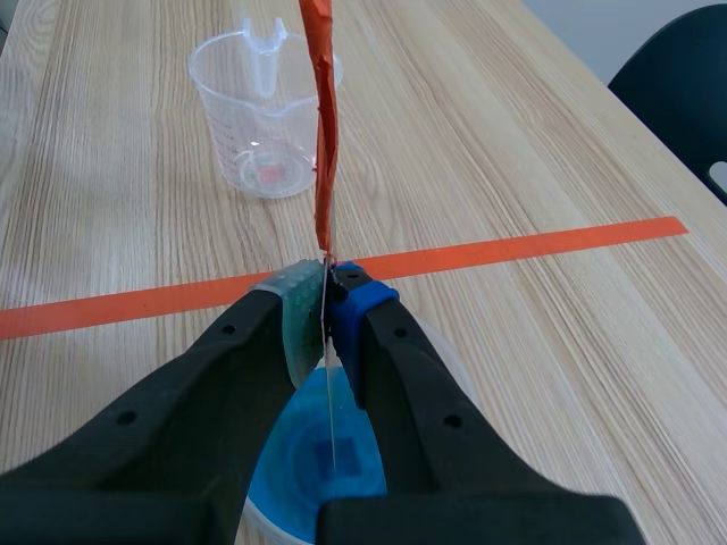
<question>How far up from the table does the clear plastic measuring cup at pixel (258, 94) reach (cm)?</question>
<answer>8.7 cm.</answer>
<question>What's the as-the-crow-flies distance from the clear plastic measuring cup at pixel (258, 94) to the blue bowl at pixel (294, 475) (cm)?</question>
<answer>26.8 cm.</answer>
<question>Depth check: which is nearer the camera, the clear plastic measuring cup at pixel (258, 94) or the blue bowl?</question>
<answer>The blue bowl.</answer>
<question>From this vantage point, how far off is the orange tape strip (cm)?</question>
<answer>25.2 cm.</answer>
